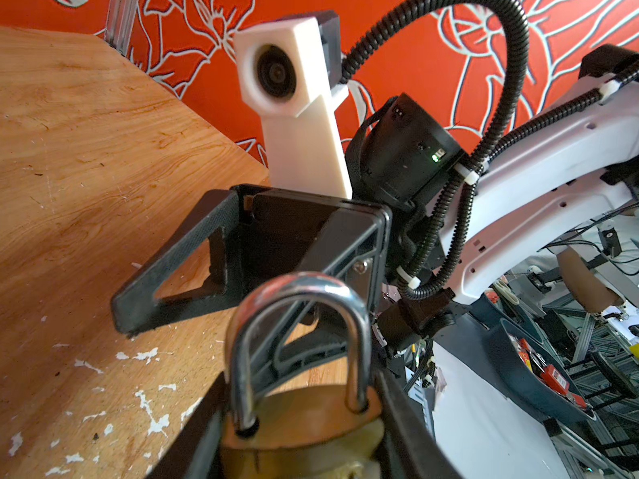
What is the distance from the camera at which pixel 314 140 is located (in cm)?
13.3

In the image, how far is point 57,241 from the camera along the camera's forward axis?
25.0 centimetres

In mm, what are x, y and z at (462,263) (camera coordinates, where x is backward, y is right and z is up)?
(-351, 176, -27)

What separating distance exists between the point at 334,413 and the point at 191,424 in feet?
0.126

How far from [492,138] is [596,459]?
0.841 metres

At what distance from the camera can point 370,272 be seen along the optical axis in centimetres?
12.6

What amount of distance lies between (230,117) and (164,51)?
20.0 cm

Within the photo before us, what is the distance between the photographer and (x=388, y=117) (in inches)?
7.42

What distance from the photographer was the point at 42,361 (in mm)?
196

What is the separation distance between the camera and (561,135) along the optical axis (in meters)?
0.234

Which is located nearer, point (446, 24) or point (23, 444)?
point (23, 444)

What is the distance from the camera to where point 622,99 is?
22.9 centimetres

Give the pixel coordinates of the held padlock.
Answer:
(301, 419)

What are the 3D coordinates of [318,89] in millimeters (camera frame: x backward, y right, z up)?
(-115, -1, 60)

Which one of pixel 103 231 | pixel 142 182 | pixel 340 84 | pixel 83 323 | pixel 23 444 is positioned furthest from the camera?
pixel 142 182

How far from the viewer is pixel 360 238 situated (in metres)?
0.113

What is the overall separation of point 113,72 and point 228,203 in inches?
21.93

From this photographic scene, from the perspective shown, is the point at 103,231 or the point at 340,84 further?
the point at 103,231

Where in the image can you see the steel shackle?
[297, 290]
